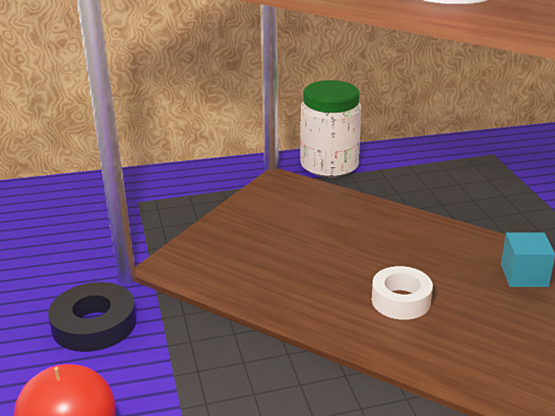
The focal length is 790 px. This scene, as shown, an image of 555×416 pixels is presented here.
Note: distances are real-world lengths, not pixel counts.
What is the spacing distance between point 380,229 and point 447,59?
1.623ft

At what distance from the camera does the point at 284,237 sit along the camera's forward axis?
78.7 centimetres

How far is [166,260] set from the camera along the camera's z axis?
2.482ft

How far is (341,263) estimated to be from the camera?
2.453 ft

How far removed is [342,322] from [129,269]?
20.4cm

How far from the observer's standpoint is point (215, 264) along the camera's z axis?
749mm

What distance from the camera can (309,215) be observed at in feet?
2.701

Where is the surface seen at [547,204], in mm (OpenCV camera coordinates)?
(295, -3, 847)

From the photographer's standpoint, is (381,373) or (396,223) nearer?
(381,373)

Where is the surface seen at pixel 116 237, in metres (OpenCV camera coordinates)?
(-0.143, 0.026, 0.709)

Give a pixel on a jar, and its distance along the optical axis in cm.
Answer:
(330, 128), 86.7 cm

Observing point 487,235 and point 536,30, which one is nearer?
point 536,30

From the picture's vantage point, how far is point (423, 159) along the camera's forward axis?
37.11 inches

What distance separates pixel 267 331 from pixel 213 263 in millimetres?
112

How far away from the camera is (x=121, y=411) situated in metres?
0.599

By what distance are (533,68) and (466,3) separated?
0.794 metres

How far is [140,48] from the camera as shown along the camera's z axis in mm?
1090

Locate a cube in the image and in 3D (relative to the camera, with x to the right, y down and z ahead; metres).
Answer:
(527, 259), at (0.224, 0.046, 0.695)
